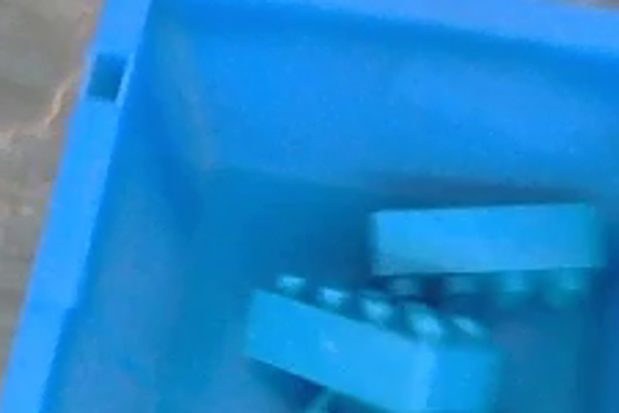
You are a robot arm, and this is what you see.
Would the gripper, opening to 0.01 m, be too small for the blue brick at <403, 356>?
yes
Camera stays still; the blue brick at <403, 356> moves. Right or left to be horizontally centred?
left
